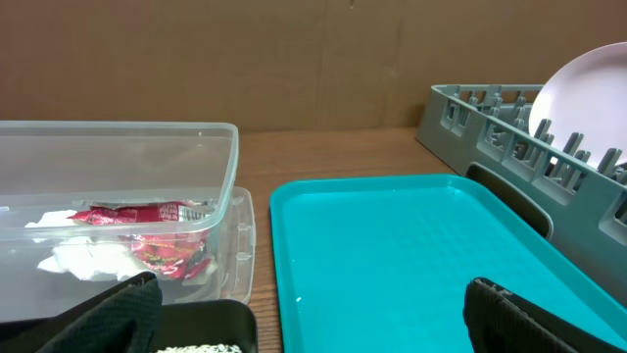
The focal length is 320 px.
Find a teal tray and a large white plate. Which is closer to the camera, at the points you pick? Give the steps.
Teal tray: at (386, 240), depth: about 36.0 cm
Large white plate: at (582, 97), depth: about 48.6 cm
Depths: 36.0 < 48.6
Closer to the camera: teal tray
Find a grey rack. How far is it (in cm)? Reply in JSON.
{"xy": [473, 128], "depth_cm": 48.1}
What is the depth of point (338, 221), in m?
0.39
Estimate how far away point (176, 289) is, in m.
0.25
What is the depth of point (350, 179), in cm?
44.3
